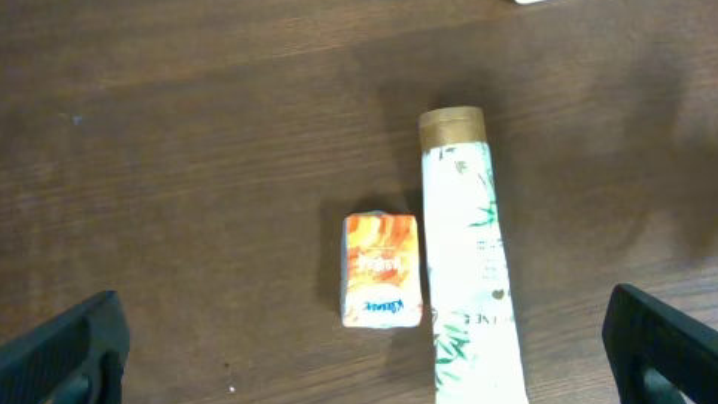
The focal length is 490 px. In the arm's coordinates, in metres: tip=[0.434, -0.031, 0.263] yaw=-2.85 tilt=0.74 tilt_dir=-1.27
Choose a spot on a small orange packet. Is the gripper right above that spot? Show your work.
Small orange packet: pixel (383, 304)
Spot straight below the gripper: (367, 296)
Gap right in the image ≈ 0.011 m
Gap up in the image ≈ -0.005 m
Image right, in the arm's axes = (cos(yaw), sin(yaw)) = (cos(-2.85), sin(-2.85)) = (-0.958, -0.287)
Image up, in the arm's axes = (-sin(yaw), cos(yaw)) = (0.287, -0.958)
Move = gap right × image right + gap up × image up = 0.011 × (-0.958, -0.287) + (-0.005) × (0.287, -0.958) = (-0.012, 0.002) m
Target = tip + move = (0.434, -0.031) + (-0.012, 0.002) = (0.422, -0.029) m
Distance to move = √((-0.012)² + 0.002²) = 0.012 m
Lined up (within 0.02 m)? 0.012 < 0.02, so yes
